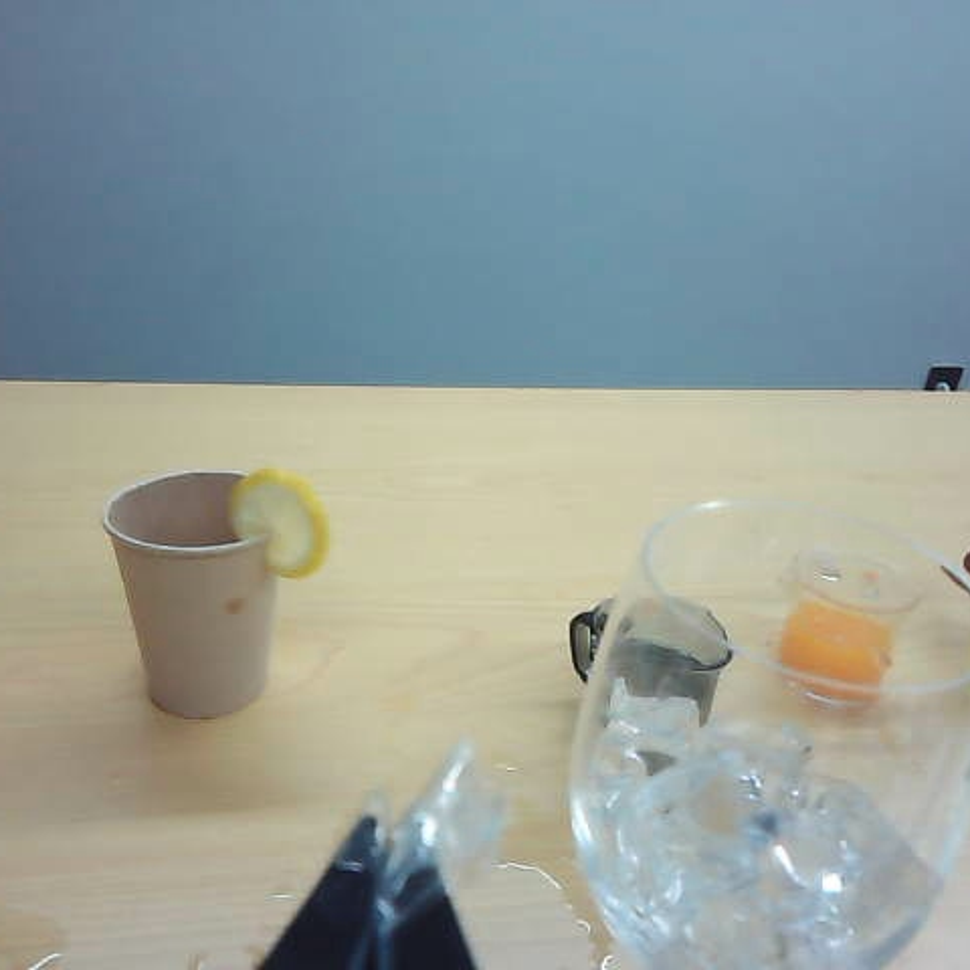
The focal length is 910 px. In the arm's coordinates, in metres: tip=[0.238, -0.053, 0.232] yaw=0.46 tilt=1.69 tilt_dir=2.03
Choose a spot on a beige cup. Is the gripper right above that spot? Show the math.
Beige cup: at (201, 585)
Spot straight below the gripper: below the picture
Offset right in the picture ≈ -0.102 m
Offset up in the picture ≈ 0.259 m
Picture right, in the arm's axes = (cos(yaw), sin(yaw)) = (cos(0.46), sin(0.46)) = (0.896, 0.444)
Picture up, in the arm's axes = (-sin(yaw), cos(yaw)) = (-0.444, 0.896)
Move = offset right · picture right + offset up · picture up = -0.102 · (0.896, 0.444) + 0.259 · (-0.444, 0.896) = (-0.206, 0.187) m
New position = tip + move = (0.238, -0.053) + (-0.206, 0.187) = (0.032, 0.134) m
Distance to move = √((-0.206)² + 0.187²) = 0.278 m
Lined up (within 0.02 m)? 0.278 ≥ 0.02, so no
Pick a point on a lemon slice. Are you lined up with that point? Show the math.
Lemon slice: at (277, 506)
Spot straight below the gripper: below the picture
Offset right in the picture ≈ -0.071 m
Offset up in the picture ≈ 0.271 m
Picture right, in the arm's axes = (cos(yaw), sin(yaw)) = (cos(0.46), sin(0.46)) = (0.896, 0.444)
Picture up, in the arm's axes = (-sin(yaw), cos(yaw)) = (-0.444, 0.896)
Move = offset right · picture right + offset up · picture up = -0.071 · (0.896, 0.444) + 0.271 · (-0.444, 0.896) = (-0.184, 0.211) m
New position = tip + move = (0.238, -0.053) + (-0.184, 0.211) = (0.054, 0.158) m
Distance to move = √((-0.184)² + 0.211²) = 0.280 m
Lined up (within 0.02 m)? 0.280 ≥ 0.02, so no
